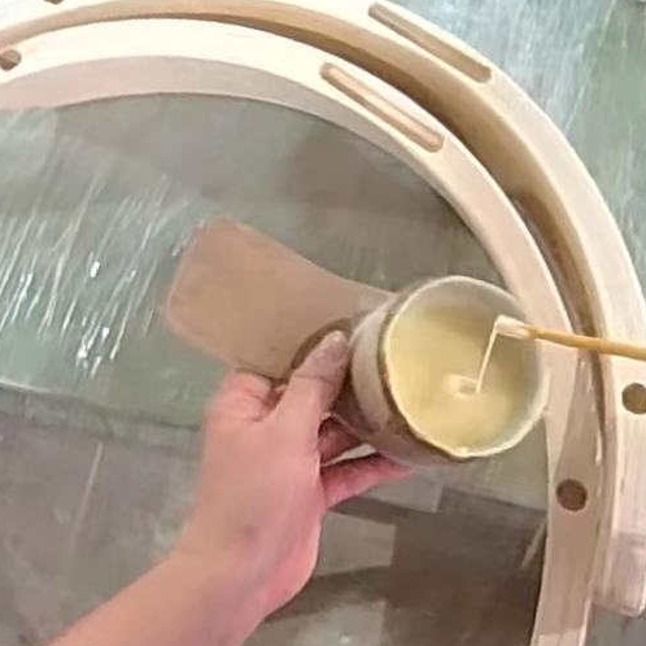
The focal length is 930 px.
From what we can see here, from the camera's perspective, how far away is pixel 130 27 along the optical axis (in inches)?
23.27

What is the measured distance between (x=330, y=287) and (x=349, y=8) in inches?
8.63

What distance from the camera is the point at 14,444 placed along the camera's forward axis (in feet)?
4.437

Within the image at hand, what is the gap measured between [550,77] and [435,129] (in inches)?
6.52

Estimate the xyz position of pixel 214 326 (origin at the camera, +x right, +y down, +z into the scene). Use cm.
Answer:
(-4.9, 0.1, 42.1)

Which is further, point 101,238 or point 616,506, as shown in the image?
point 101,238

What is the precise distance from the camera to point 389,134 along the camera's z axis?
0.541m

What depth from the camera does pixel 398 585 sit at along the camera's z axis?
1.307 meters

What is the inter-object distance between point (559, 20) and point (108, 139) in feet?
1.099

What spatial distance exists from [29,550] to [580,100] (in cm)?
103.8

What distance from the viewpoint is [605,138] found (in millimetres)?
633

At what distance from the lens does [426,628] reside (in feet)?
4.213

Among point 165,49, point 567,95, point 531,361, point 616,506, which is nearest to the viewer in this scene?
point 531,361

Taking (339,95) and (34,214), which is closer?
(339,95)

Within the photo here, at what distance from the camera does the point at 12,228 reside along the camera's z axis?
610mm

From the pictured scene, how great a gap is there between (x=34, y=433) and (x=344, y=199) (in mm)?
876

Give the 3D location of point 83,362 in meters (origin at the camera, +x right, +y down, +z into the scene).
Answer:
(-0.148, 0.024, 0.576)

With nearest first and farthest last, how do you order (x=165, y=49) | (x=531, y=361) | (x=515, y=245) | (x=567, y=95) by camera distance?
(x=531, y=361) → (x=515, y=245) → (x=165, y=49) → (x=567, y=95)

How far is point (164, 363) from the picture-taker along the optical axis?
1.856 ft

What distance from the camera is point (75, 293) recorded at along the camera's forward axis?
1.946ft

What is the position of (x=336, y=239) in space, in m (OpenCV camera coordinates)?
(0.009, -0.055, 0.606)

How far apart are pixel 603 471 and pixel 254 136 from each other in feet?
0.999
